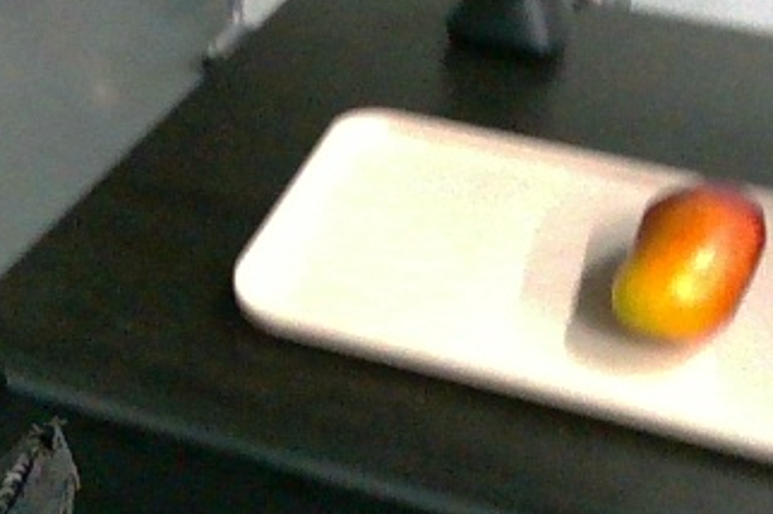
If the gripper had to move its fingertip point to the mango, what x, y, z displacement in inches along the camera axes (x right, y down, z forward) would that be?
Answer: (5.5, -0.3, 13.8)
